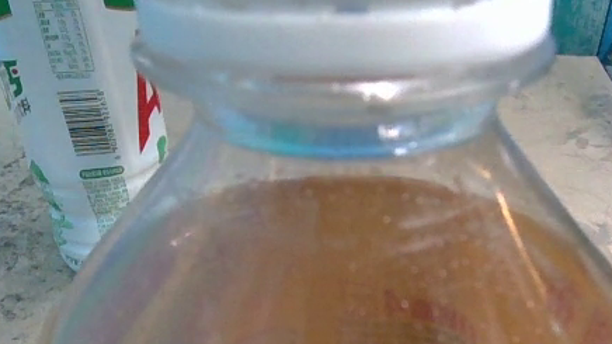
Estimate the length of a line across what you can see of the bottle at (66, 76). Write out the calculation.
True span ≈ 5.4 cm
Edge pixels: (4, 96), (130, 56)
Span in the image = √((130 − 4)² + (96 − 56)²) = 132 px
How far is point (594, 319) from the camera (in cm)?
24.5
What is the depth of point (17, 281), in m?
0.282
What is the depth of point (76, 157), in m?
0.236
